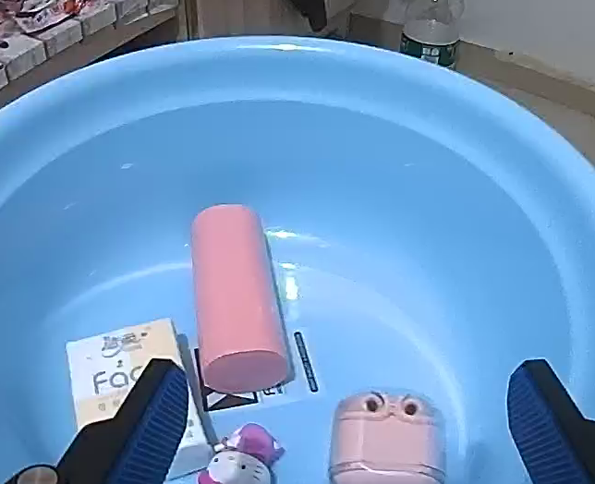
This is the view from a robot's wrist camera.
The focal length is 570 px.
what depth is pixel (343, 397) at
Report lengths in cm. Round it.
Pixel (343, 397) sits about 21 cm away.

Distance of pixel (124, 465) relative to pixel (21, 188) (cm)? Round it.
Straight line: 17 cm.

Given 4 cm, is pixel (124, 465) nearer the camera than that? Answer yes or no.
no

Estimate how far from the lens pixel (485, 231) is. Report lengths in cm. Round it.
22 cm from the camera.

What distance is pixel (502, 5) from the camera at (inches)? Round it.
That's 54 in.

